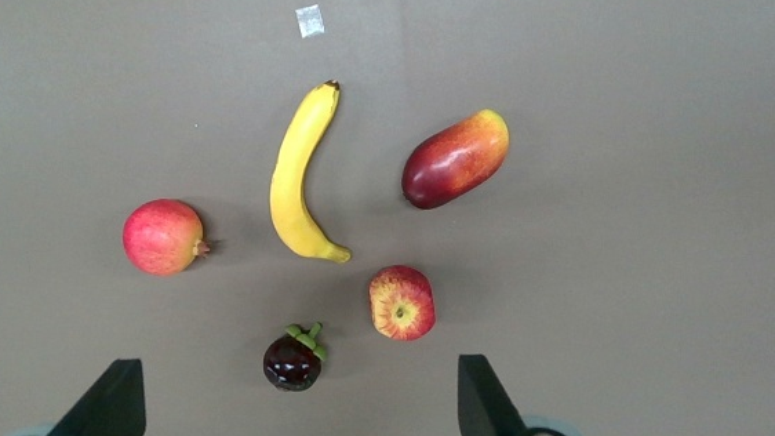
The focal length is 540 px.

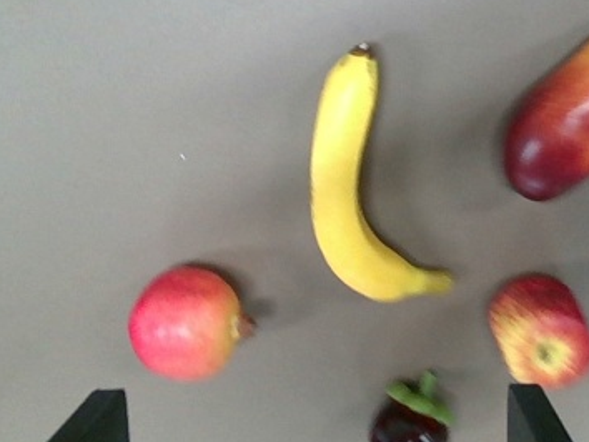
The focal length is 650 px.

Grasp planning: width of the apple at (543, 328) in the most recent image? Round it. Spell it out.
Six centimetres
